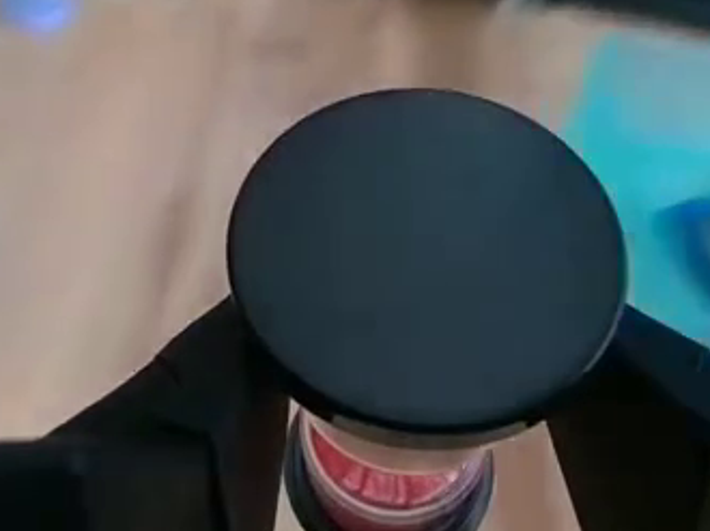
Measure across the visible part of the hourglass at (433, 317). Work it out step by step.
Actual size ≈ 4.0 cm
Edge pixels: (272, 362), (625, 265)
Apparent size = √((625 − 272)² + (362 − 265)²) = 366 px
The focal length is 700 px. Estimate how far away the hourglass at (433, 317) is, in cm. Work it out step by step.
Distance = focal length × actual size ÷ apparent size = 700 × 4.0 ÷ 366 = 7.7 cm
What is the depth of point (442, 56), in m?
0.466
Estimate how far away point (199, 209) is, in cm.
34.7
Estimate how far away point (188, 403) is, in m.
0.065
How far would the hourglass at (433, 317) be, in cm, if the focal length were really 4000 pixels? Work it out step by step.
Distance = focal length × actual size ÷ apparent size = 4000 × 4.0 ÷ 366 = 43.7 cm
